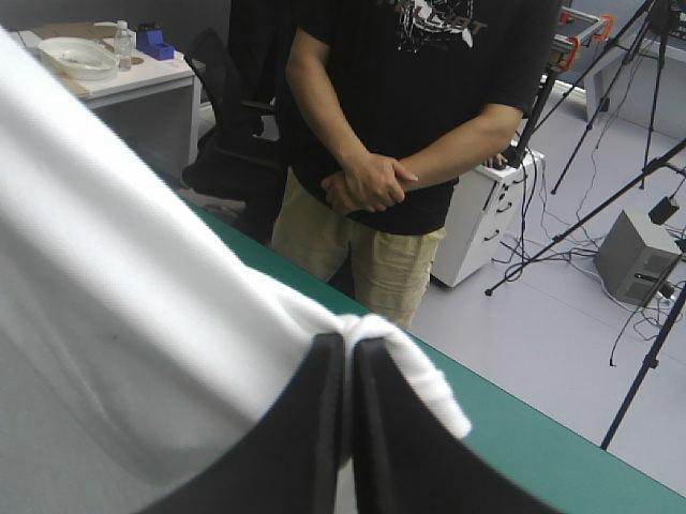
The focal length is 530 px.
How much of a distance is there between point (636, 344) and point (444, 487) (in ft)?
8.446

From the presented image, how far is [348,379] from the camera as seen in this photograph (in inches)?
4.03

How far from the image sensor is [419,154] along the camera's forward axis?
3.163 feet

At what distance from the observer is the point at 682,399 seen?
205.8cm

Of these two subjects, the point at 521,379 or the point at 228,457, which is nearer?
the point at 228,457

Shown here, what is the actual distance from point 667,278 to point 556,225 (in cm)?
62.3

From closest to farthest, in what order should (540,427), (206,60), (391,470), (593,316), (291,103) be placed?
(391,470) → (540,427) → (291,103) → (206,60) → (593,316)

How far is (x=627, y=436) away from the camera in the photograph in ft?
6.051

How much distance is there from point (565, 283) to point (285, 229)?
180.7 centimetres

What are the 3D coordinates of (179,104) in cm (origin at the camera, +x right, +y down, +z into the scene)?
(-69.4, -54.6, 227.2)

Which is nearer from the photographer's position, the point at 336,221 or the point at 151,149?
the point at 336,221

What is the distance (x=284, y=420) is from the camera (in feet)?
0.269

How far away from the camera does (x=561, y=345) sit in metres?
2.163

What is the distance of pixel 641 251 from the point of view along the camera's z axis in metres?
2.507

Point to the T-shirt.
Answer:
[107,300]

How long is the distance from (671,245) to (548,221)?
63.4cm

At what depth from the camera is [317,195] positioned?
1.141 metres

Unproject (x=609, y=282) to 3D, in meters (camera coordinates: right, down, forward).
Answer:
(1.339, 0.251, 2.676)
